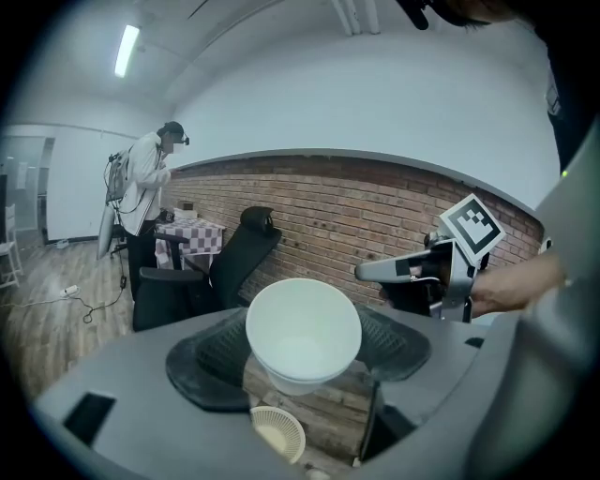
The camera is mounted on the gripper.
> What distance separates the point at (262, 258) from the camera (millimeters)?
734 mm
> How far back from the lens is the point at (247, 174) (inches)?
45.6 in
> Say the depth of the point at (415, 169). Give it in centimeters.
66.2 cm
